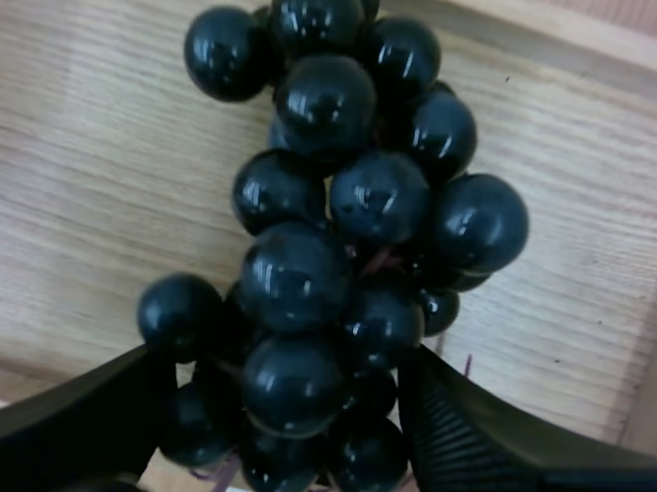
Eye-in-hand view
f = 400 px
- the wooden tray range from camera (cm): 12.4
